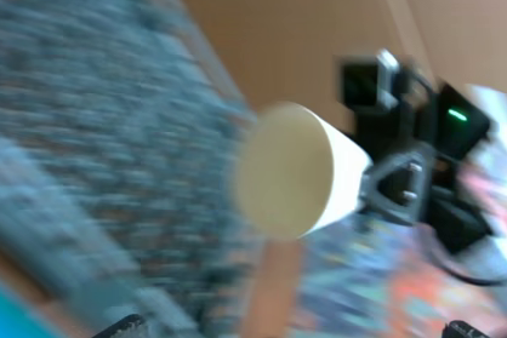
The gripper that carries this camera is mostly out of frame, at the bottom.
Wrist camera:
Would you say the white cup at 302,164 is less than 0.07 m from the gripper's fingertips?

no

